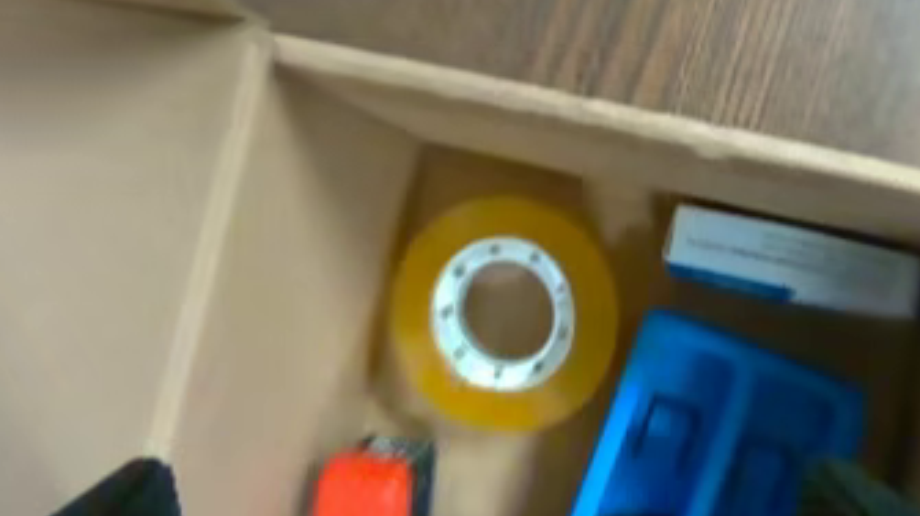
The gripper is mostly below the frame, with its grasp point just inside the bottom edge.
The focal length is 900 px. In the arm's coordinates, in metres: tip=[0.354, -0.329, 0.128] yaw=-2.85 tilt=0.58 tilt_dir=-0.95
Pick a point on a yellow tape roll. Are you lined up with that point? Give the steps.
Yellow tape roll: at (490, 391)
Going straight down, the gripper lands at: (593, 374)
Gap right in the picture: about -0.025 m
Gap up in the picture: about -0.005 m
Picture right, in the arm's axes = (cos(yaw), sin(yaw)) = (cos(-2.85), sin(-2.85)) = (-0.958, -0.287)
Picture up, in the arm's axes = (-sin(yaw), cos(yaw)) = (0.287, -0.958)
Move = gap right * picture right + gap up * picture up = -0.025 * (-0.958, -0.287) + (-0.005) * (0.287, -0.958) = (0.023, 0.012) m
New position = tip + move = (0.354, -0.329) + (0.023, 0.012) = (0.377, -0.317) m
Distance to move = sqrt(0.023^2 + 0.012^2) = 0.026 m
Lined up (within 0.02 m)? 0.026 >= 0.02, so no
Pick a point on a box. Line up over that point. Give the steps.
Box: at (20, 201)
Going straight down, the gripper lands at: (593, 374)
Gap right in the picture: about -0.097 m
Gap up in the picture: about 0.035 m
Picture right, in the arm's axes = (cos(yaw), sin(yaw)) = (cos(-2.85), sin(-2.85)) = (-0.958, -0.287)
Picture up, in the arm's axes = (-sin(yaw), cos(yaw)) = (0.287, -0.958)
Move = gap right * picture right + gap up * picture up = -0.097 * (-0.958, -0.287) + 0.035 * (0.287, -0.958) = (0.103, -0.006) m
New position = tip + move = (0.354, -0.329) + (0.103, -0.006) = (0.457, -0.335) m
Distance to move = sqrt(0.103^2 + (-0.006)^2) = 0.103 m
Lined up already (within 0.02 m)? 0.103 >= 0.02, so no
